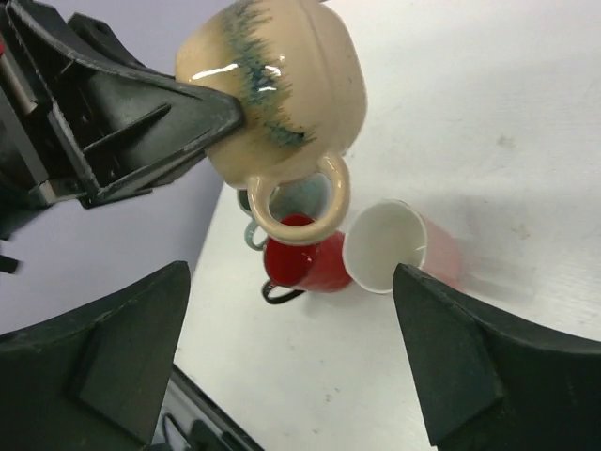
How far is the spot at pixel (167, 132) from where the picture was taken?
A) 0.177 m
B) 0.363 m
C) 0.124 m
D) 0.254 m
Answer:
A
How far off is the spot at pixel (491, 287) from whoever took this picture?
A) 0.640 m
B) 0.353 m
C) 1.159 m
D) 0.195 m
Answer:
B
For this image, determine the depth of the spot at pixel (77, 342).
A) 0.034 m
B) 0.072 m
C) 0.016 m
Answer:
B
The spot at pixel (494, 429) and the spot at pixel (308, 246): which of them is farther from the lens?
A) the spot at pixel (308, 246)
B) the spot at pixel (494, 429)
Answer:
A
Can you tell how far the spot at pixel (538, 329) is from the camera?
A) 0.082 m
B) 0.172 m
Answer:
A
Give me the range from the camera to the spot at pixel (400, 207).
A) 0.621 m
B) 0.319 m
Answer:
B
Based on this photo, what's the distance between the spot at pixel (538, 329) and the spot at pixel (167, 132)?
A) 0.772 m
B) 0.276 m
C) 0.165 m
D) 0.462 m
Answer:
C
